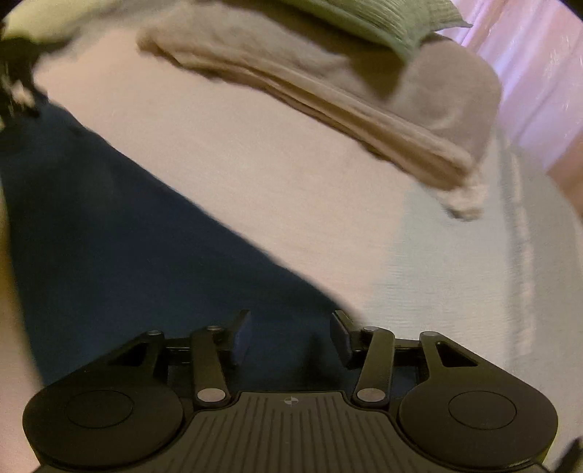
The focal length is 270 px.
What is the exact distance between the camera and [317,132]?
0.353 m

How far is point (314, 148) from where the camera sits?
332 millimetres

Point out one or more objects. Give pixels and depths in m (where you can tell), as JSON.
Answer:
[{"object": "pink curtain", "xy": [539, 73]}, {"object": "green pillow", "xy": [383, 18]}, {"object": "pants", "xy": [120, 233], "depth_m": 0.203}, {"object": "pale grey-green cover", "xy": [473, 291], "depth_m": 0.293}]

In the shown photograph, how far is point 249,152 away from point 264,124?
0.061 m

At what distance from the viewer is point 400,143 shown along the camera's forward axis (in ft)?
1.148

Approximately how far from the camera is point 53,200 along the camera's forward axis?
195 millimetres

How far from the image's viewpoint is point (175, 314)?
181 millimetres

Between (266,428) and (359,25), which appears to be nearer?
(266,428)

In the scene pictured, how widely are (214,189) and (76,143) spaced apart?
18.8 centimetres

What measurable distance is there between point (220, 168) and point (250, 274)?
0.475 feet

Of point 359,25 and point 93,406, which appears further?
point 359,25

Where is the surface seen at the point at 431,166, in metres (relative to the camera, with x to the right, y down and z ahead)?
(0.215, -0.131, 0.353)

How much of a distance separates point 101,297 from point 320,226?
21.5cm

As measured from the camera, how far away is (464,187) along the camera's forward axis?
0.348 m

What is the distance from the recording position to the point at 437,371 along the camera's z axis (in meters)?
0.063

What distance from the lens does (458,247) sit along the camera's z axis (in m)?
0.320

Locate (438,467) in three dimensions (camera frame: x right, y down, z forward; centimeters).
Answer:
(2.8, 3.9, 3.3)
